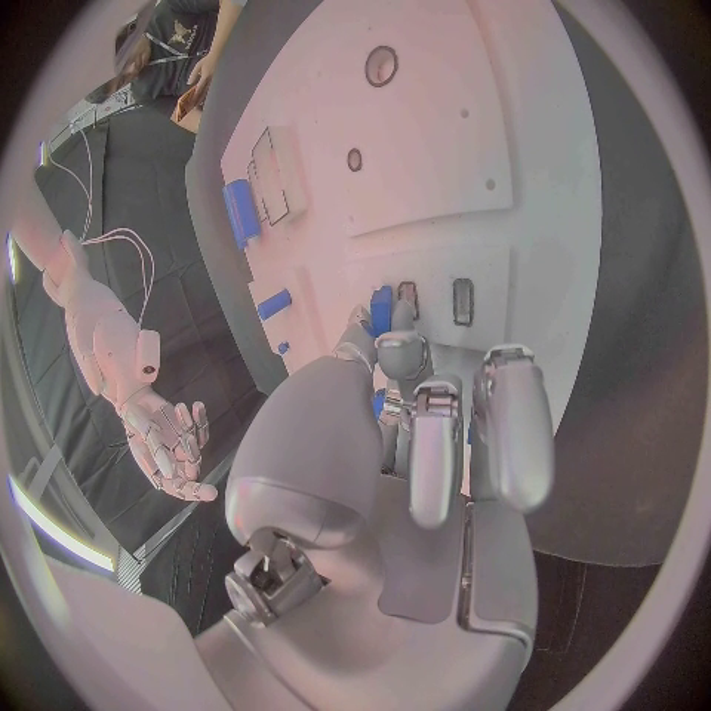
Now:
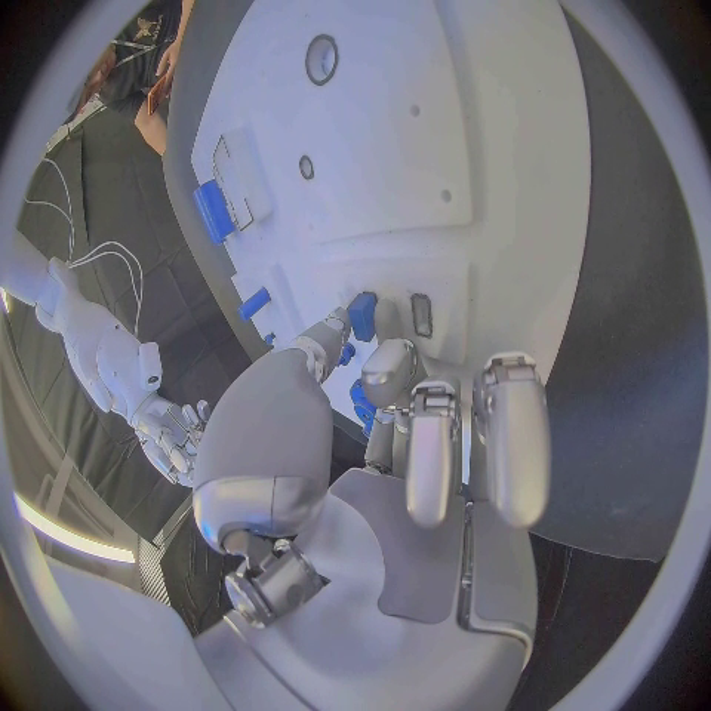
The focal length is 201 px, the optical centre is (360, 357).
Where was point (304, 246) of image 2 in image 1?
[338, 242]
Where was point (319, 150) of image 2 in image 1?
[370, 144]
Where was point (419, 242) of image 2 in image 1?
[462, 231]
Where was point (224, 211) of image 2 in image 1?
[252, 210]
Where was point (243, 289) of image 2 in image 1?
[260, 294]
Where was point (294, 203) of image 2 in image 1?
[333, 197]
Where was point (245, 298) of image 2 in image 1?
[262, 300]
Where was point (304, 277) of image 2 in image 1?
[332, 277]
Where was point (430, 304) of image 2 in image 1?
[472, 289]
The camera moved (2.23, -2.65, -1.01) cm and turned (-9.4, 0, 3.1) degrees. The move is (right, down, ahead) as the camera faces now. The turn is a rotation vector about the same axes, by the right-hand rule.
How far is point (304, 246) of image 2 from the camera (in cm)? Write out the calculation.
Same point in image 1: (338, 242)
Lens distortion: too large to triangulate
Depth by eye ≈ 15.0 cm
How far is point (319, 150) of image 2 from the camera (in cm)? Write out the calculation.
Same point in image 1: (370, 144)
Lens distortion: too large to triangulate
Depth by eye ≈ 8.9 cm
